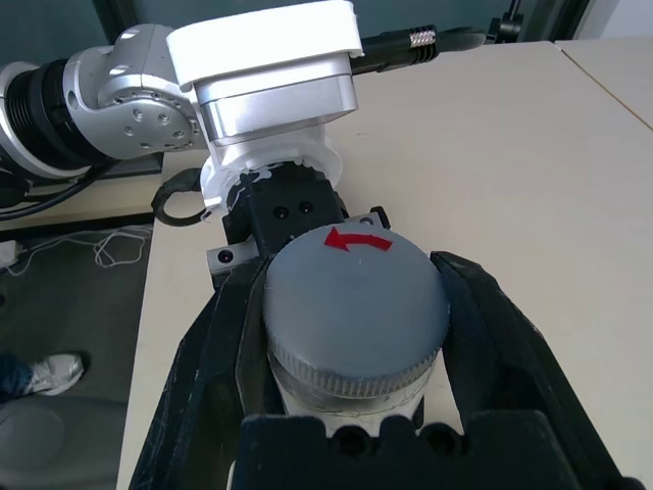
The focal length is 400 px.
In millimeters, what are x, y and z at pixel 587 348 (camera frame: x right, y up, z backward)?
(210, -82, -312)

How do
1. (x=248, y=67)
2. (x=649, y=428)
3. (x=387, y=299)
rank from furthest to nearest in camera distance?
(x=649, y=428) → (x=248, y=67) → (x=387, y=299)

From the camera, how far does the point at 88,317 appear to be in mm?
1016

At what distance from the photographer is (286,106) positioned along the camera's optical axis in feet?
0.534

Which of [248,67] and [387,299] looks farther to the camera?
[248,67]

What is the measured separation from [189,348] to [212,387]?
0.036 ft

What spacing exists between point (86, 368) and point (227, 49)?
3.295 feet

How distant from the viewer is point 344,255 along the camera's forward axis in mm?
114

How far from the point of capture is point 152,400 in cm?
27.8

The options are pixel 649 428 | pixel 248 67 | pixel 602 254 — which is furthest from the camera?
pixel 602 254

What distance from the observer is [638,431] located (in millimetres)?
273

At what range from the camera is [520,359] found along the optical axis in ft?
0.252

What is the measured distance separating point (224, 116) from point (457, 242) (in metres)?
0.288

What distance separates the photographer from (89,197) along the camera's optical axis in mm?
1113

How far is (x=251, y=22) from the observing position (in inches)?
5.63

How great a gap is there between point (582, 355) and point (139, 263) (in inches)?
42.72

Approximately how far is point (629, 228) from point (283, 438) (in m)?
0.465

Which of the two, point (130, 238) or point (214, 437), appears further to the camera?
point (130, 238)

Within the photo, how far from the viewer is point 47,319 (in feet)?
3.321

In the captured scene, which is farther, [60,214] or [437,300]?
[60,214]

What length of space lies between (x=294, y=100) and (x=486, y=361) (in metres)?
0.123

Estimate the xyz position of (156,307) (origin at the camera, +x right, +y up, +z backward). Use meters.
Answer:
(-0.135, -0.052, -0.331)

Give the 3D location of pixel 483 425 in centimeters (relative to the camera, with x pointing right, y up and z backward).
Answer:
(2.5, -2.7, -6.0)
